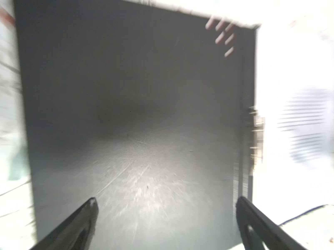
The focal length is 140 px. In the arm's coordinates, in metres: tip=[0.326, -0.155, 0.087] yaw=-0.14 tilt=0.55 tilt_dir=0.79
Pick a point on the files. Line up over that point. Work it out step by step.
Files: pixel (304, 121)
Spot straight below the gripper: (144, 171)
Error right in the picture ≈ 0.302 m
Error up in the picture ≈ 0.050 m
Picture right, in the arm's axes = (cos(yaw), sin(yaw)) = (cos(-0.14), sin(-0.14)) = (0.990, -0.140)
Picture up, in the arm's axes = (-sin(yaw), cos(yaw)) = (0.140, 0.990)
Move = error right · picture right + error up · picture up = 0.302 · (0.990, -0.140) + 0.050 · (0.140, 0.990) = (0.306, 0.007) m
New position = tip + move = (0.326, -0.155) + (0.306, 0.007) = (0.632, -0.148) m
Distance to move = √(0.306² + 0.007²) = 0.306 m
Lined up to begin with (within 0.02 m)? 0.306 ≥ 0.02, so no
